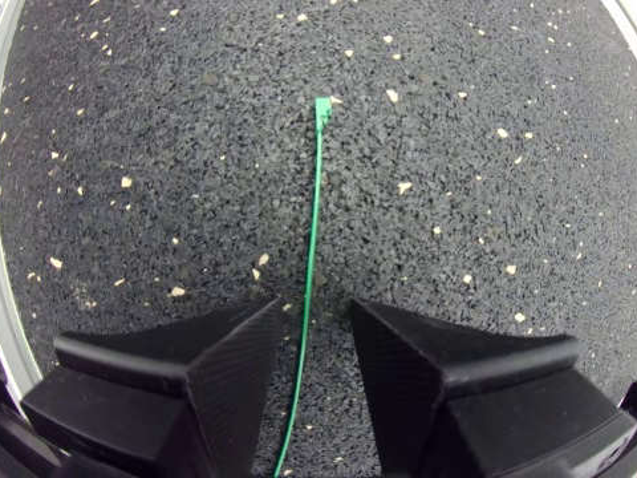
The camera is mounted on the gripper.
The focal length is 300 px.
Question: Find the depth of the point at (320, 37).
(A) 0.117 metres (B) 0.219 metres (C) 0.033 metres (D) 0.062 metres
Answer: (A)

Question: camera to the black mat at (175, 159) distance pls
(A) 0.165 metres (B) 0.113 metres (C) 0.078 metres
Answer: (B)

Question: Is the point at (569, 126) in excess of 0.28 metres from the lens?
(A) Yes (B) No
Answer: (B)

